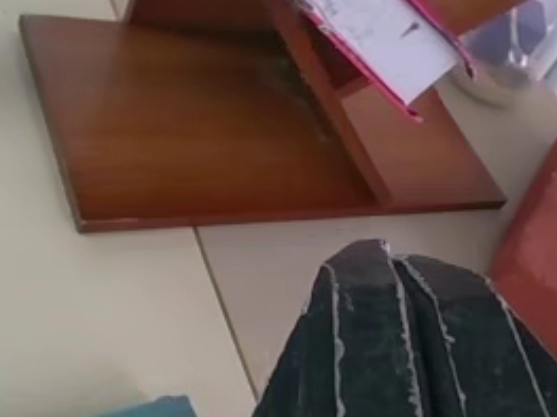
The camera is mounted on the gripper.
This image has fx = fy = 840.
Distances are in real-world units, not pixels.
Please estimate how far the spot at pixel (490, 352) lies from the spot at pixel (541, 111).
About 70.7 cm.

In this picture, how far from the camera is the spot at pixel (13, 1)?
53.2 cm, roughly.

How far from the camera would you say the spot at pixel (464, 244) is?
Maybe 55.5 cm.

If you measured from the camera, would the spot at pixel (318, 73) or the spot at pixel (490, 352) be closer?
The spot at pixel (490, 352) is nearer.

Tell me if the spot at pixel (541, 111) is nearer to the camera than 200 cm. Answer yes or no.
yes

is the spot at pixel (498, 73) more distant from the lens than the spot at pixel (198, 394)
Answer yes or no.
yes

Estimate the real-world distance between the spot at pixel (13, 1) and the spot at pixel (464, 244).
Approximately 33.0 cm.

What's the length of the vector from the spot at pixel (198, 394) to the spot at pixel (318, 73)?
roughly 18.0 cm

